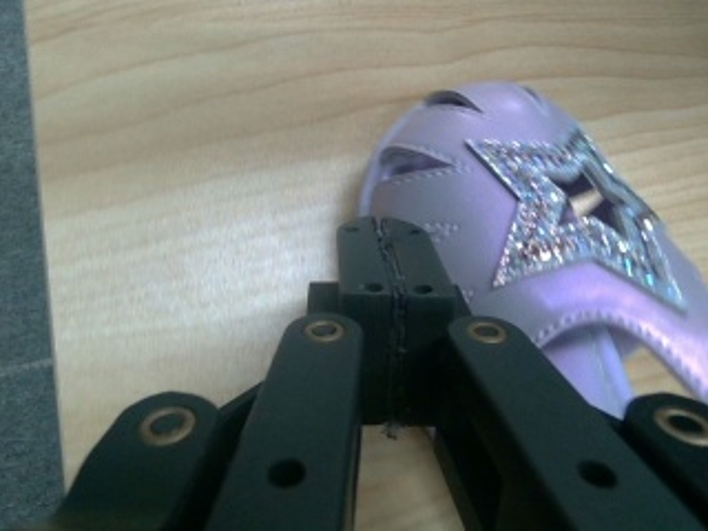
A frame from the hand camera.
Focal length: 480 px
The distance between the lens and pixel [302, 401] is six centimetres.
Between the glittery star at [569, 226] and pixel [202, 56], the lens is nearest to the glittery star at [569, 226].
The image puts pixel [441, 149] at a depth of twelve centimetres.
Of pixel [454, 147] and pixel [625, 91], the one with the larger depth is pixel [625, 91].
